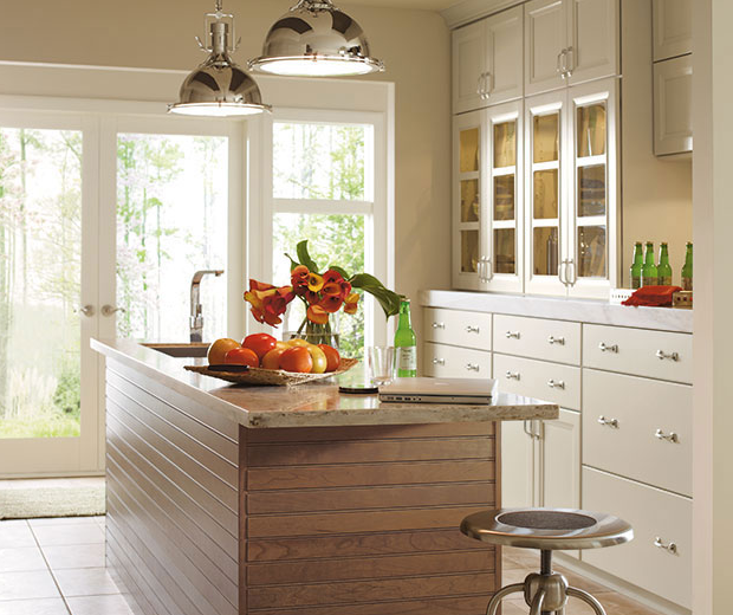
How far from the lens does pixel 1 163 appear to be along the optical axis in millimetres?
6064

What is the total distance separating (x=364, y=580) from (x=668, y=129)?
8.68 feet

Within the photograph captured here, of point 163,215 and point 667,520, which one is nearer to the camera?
point 667,520

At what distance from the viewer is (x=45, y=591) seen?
4121 mm

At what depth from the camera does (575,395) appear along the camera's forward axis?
14.3 ft

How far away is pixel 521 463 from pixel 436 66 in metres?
2.23

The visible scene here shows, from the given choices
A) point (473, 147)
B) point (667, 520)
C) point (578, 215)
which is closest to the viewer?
point (667, 520)

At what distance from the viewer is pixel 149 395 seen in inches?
139

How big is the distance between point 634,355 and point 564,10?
174 centimetres

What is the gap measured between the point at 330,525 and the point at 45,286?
4.00m

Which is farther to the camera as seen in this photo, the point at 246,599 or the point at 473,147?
the point at 473,147

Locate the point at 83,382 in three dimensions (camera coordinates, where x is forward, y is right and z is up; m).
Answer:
(6.20, -1.56, -0.41)

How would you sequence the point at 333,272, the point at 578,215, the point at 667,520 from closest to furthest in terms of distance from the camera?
the point at 333,272
the point at 667,520
the point at 578,215

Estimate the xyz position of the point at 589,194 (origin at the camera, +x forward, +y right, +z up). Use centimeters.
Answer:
(477, 95, 48)

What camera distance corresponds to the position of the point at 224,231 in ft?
20.8

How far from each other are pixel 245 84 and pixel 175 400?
1.12 m

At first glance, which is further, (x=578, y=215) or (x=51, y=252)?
(x=51, y=252)

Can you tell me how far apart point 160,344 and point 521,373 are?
1508mm

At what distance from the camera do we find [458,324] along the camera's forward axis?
5.39 meters

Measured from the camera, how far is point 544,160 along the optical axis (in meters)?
5.08

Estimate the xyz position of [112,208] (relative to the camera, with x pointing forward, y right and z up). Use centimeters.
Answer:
(619, -140, 54)

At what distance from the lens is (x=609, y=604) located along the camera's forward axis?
13.1ft

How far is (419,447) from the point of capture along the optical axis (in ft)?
8.71
